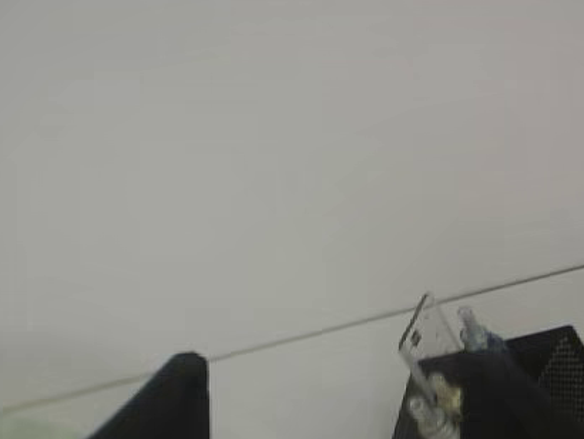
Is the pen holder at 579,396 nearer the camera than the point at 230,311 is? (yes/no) yes
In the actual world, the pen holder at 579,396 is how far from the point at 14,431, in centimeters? That's roughly 24.3 cm.
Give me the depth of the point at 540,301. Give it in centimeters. The camera is 42.5 cm from the point at 540,301.
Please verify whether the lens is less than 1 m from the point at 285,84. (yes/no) yes
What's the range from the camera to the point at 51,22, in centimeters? Looks like 61.3 cm.
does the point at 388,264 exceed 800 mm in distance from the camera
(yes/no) no
